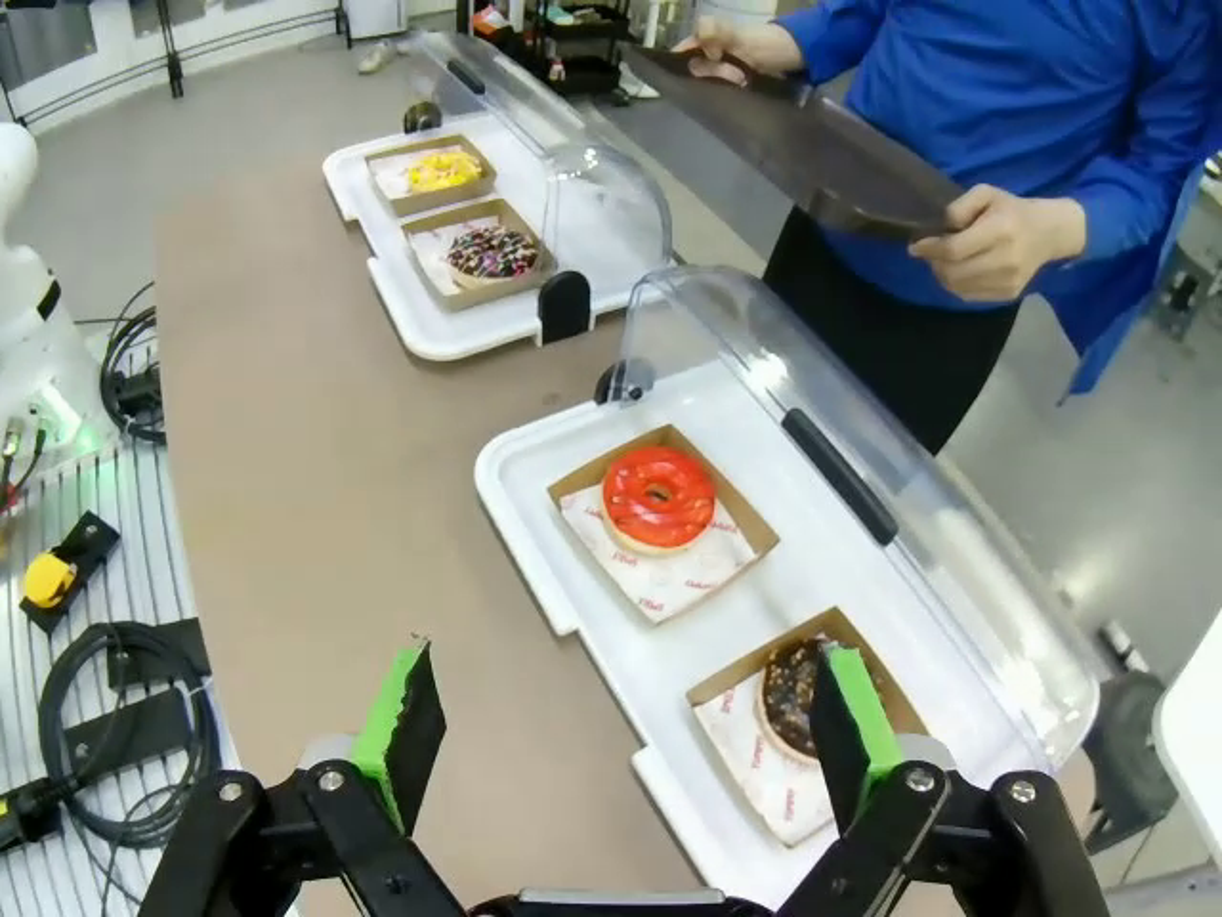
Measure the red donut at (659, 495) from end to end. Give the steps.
Actual size ~ 8.7 cm
Edge pixels: (604, 499), (715, 499)
Size in pixels = 715 - 604 = 111 px
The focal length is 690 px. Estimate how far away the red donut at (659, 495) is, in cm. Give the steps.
Distance = focal length * actual size / size in pixels = 690 * 8.7 / 111 = 54.1 cm
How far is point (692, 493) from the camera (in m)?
0.539
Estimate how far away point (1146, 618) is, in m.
1.628
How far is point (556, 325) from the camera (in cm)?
66.2
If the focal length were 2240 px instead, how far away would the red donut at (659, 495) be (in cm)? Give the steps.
Distance = focal length * actual size / size in pixels = 2240 * 8.7 / 111 = 175.6 cm
